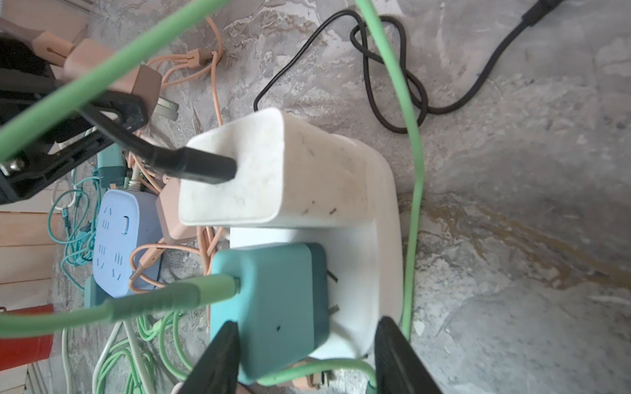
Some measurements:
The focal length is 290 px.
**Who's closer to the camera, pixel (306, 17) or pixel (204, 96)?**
Pixel (306, 17).

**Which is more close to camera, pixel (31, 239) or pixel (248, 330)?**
Pixel (248, 330).

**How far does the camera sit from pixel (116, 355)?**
32.9 centimeters.

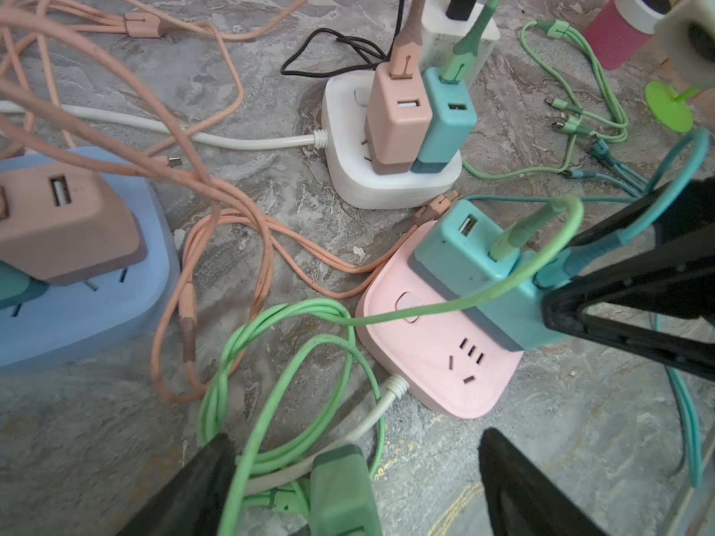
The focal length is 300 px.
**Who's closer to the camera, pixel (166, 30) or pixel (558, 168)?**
Pixel (166, 30).

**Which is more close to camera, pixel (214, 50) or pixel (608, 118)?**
Pixel (214, 50).

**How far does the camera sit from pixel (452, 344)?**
17.8 centimeters.

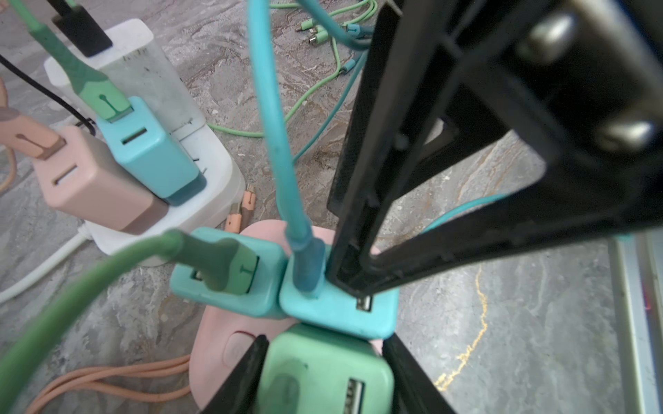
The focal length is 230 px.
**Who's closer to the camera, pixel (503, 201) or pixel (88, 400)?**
Pixel (503, 201).

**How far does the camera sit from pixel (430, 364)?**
13.7 centimeters.

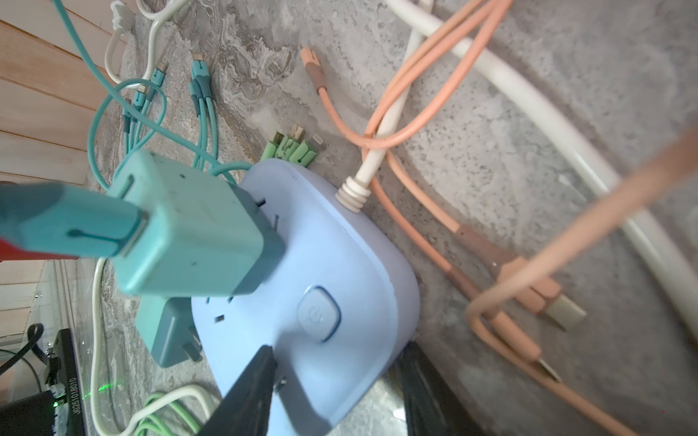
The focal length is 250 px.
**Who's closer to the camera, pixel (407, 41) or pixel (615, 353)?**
Pixel (615, 353).

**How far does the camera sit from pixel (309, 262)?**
9.0 centimeters.

